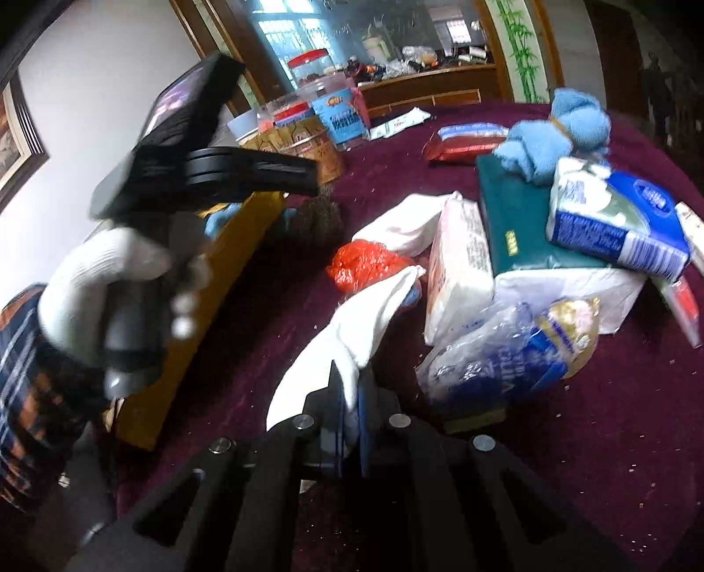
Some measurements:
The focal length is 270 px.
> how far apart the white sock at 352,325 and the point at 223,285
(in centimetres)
Around 17.1 centimetres
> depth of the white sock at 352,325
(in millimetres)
Around 115 millimetres
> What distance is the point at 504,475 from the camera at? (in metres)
Around 0.048 metres
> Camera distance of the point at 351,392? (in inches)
Around 3.6 inches
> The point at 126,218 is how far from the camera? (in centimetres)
Around 8.4 centimetres
